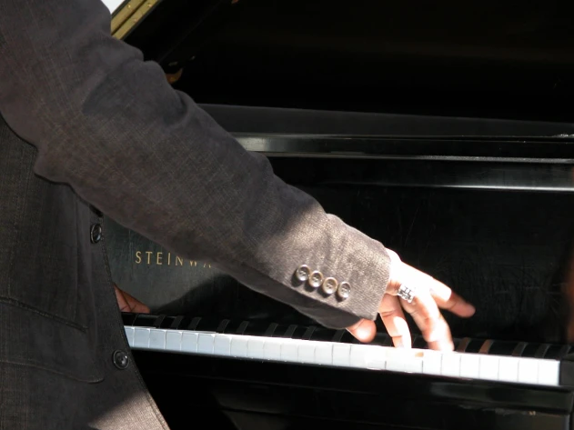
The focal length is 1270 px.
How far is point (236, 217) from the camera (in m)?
1.217
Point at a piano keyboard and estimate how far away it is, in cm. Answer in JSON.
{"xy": [361, 354], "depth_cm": 151.3}
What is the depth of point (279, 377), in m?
1.648
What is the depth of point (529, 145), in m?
1.562
